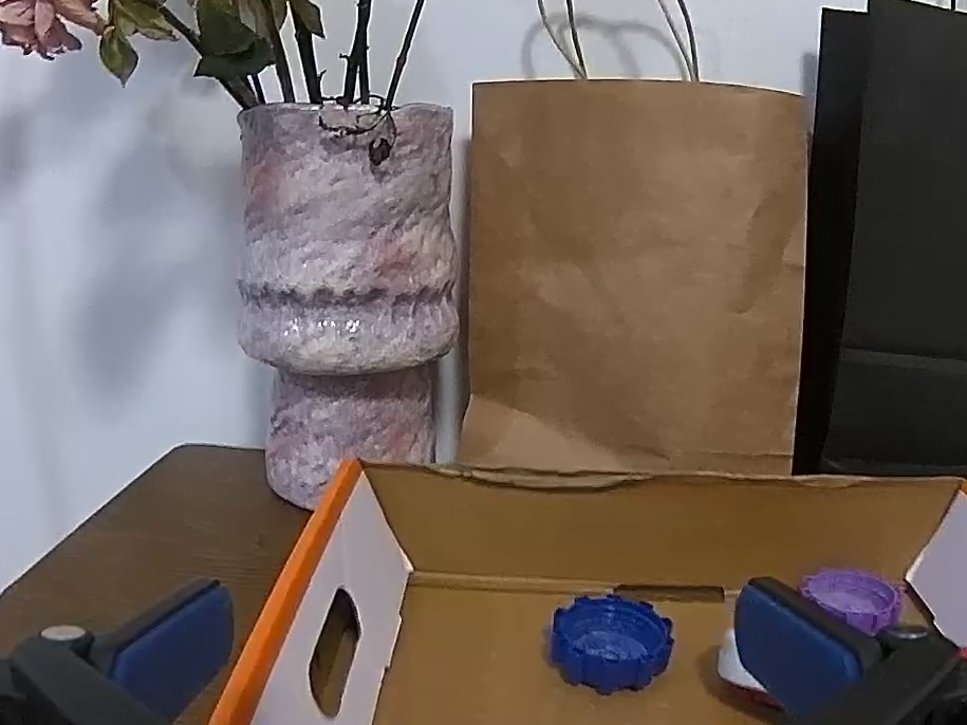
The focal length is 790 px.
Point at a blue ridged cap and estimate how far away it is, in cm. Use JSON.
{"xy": [610, 643], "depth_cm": 32.3}
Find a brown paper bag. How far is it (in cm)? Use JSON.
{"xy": [633, 277], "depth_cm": 45.0}
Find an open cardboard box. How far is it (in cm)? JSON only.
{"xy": [659, 505], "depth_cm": 38.1}
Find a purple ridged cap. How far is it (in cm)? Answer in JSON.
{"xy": [852, 595], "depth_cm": 35.0}
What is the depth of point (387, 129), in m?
0.390
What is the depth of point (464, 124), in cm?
49.8
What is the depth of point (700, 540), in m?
0.386
